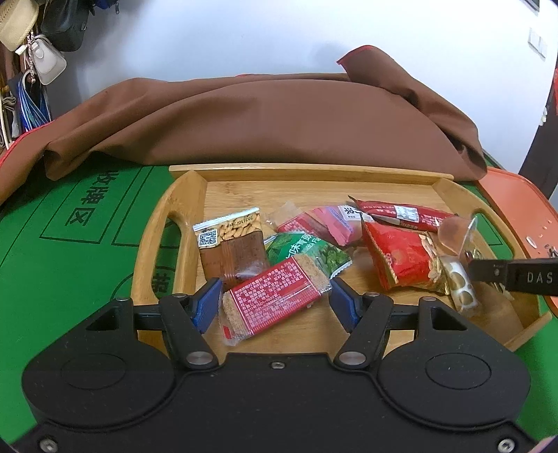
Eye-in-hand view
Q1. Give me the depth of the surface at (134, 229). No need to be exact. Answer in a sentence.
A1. Judging by eye, the surface at (134, 229) is 0.23 metres from the camera.

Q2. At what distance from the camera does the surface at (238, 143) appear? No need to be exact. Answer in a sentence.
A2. Measured from the camera, the surface at (238, 143) is 0.29 metres away.

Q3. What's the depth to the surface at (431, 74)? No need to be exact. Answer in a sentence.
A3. Along the camera's viewing axis, the surface at (431, 74) is 0.69 metres out.

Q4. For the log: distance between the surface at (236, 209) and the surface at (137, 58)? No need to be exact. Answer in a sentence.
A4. The vector from the surface at (236, 209) to the surface at (137, 58) has a length of 0.77 metres.

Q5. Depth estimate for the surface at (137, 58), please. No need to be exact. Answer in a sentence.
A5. From where the picture was taken, the surface at (137, 58) is about 0.63 metres away.

